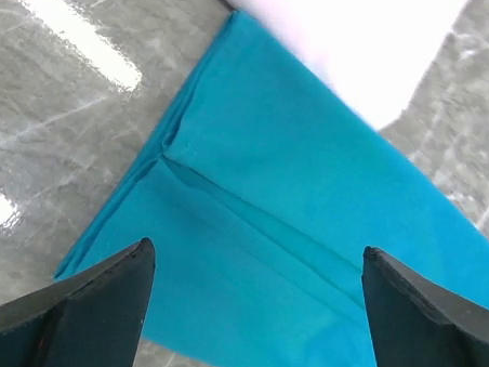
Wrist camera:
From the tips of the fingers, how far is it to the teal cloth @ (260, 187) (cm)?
Something like 16.4 cm.
